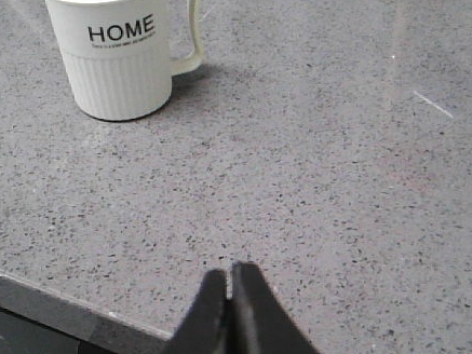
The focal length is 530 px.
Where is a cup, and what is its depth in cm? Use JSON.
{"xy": [106, 0], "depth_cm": 32.9}
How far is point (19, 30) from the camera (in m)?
0.501
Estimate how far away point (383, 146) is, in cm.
37.0
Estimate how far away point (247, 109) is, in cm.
40.5
